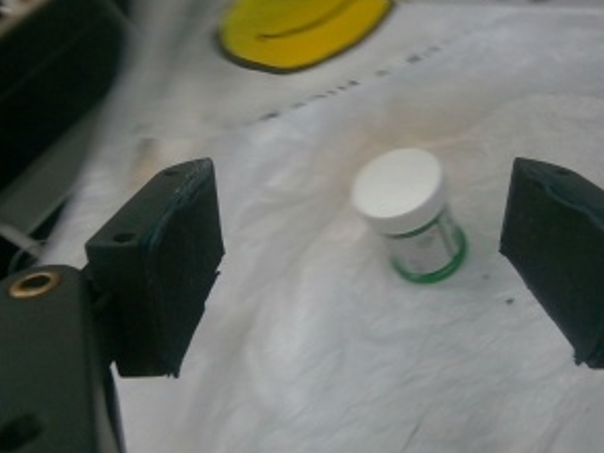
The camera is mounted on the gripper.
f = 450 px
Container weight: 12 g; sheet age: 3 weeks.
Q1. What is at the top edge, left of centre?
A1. A yellow object with a dark outline

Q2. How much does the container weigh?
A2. 12 g

Q3. Please compare the jar @ (410, 214) and point (54, 212) and say which is nearer to the camera. Reply in plain English.
A3. Of the jar @ (410, 214) and point (54, 212), the one in front from the camera's view is the jar @ (410, 214).

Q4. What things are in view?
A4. A small white-capped container with a green base, a yellow object, a whitish crinkled sheet, and black gripper jaws.

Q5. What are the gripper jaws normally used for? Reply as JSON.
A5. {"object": "gripper jaws", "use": "grasping and holding objects"}

